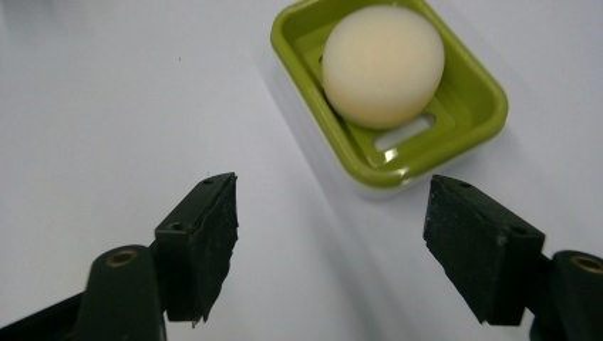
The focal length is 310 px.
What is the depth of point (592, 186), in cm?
17.7
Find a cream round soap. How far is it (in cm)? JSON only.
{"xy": [384, 47], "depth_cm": 15.7}
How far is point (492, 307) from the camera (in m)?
0.070
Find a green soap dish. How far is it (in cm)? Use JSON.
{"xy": [465, 110], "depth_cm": 18.4}
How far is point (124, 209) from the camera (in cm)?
19.5
